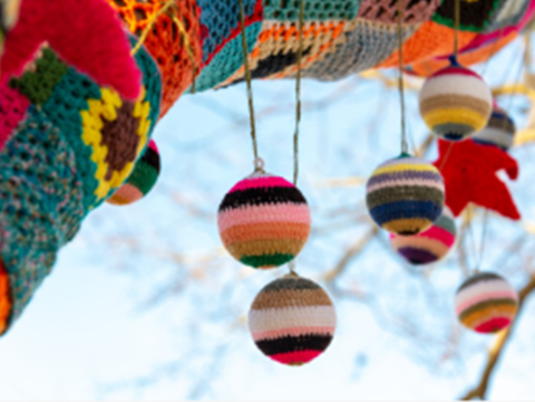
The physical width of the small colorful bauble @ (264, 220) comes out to eight centimetres.
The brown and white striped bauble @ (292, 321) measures eight centimetres across.
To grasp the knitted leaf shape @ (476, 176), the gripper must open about nine centimetres.
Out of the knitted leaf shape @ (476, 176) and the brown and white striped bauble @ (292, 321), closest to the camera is the brown and white striped bauble.
